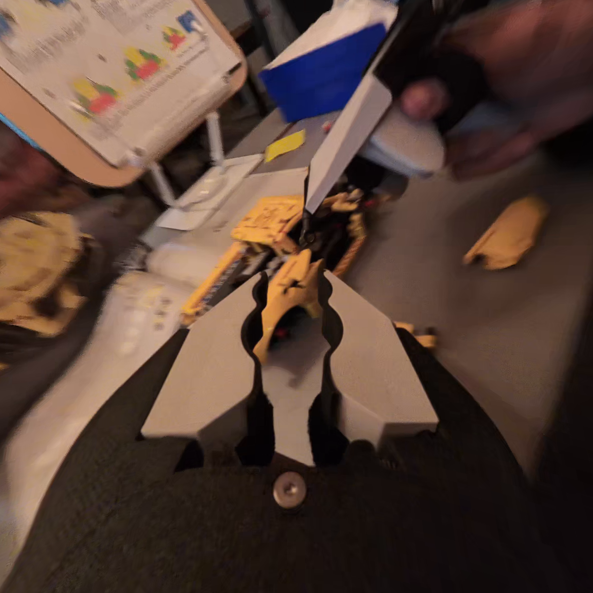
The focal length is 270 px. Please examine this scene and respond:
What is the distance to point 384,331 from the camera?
0.306ft

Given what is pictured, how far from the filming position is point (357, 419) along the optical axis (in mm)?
67

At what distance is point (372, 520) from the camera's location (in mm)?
46

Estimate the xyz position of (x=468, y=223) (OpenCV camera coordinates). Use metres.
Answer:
(0.146, -0.062, 0.231)

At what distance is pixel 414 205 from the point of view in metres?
0.27

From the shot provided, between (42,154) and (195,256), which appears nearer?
(195,256)

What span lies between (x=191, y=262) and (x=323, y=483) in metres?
0.34

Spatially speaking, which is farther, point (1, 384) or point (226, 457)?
point (1, 384)

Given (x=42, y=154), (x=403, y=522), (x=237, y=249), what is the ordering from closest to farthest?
1. (x=403, y=522)
2. (x=237, y=249)
3. (x=42, y=154)

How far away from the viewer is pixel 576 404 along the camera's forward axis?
0.12 m

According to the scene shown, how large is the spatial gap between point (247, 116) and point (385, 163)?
4131 mm

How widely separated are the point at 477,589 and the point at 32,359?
49.3 cm

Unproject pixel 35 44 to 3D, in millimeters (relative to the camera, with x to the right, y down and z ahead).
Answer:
(-323, -312, 342)

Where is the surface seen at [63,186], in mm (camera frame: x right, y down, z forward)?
(-315, -150, 373)

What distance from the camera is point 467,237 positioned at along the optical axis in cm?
22.3

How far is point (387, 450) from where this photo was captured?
0.06 m

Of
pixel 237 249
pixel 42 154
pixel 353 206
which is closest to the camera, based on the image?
pixel 353 206

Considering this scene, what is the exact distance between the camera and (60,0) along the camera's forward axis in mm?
353

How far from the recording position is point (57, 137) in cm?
35.4

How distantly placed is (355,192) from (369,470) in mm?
259

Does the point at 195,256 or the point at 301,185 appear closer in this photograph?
the point at 195,256

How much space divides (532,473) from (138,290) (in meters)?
0.40

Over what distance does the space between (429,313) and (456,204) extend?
0.394ft
